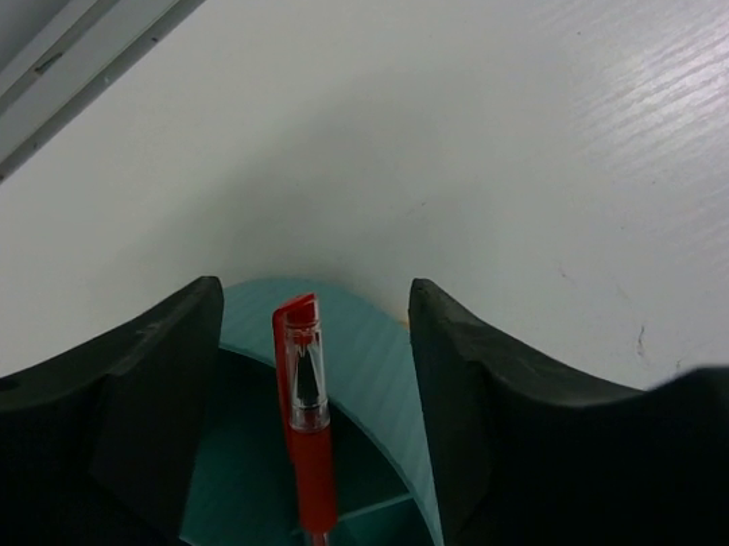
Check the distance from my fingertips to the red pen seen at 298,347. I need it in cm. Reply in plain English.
Distance from the claw tips to the red pen seen at 298,347 is estimated at 2 centimeters.
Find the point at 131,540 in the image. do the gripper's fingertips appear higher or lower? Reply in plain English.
The gripper's fingertips are higher in the image.
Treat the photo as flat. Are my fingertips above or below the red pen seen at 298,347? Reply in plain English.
The fingertips appear above the red pen seen at 298,347 in the photo.
